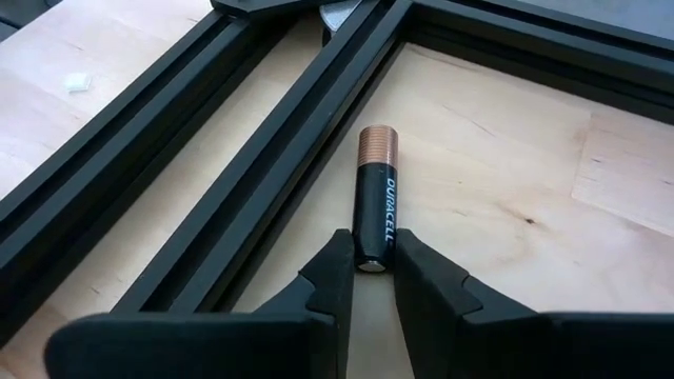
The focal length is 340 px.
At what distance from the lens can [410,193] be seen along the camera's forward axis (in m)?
0.11

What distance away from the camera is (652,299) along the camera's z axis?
0.09 m

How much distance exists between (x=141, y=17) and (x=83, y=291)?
0.13m

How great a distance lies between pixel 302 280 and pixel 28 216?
3.62 inches

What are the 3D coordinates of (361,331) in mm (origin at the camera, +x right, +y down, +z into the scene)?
(6, 37, 91)

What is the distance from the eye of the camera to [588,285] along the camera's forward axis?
0.09 m

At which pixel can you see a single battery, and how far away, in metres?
(376,198), 0.099 metres

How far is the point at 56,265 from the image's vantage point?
0.337ft

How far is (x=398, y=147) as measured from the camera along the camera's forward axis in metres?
0.12

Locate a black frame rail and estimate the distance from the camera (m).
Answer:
[263,180], 0.097 m

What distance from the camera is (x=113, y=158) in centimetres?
10.6

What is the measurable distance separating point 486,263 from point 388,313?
3.2 cm

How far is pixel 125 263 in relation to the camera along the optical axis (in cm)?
10.7

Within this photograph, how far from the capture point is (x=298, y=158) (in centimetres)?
9.9

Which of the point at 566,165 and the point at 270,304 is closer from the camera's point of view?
the point at 270,304

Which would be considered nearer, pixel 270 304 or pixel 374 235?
pixel 270 304

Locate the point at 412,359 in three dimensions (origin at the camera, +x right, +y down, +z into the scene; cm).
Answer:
(1.7, 4.0, 8.2)

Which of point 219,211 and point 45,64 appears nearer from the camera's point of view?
point 219,211

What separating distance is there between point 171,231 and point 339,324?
0.07 metres
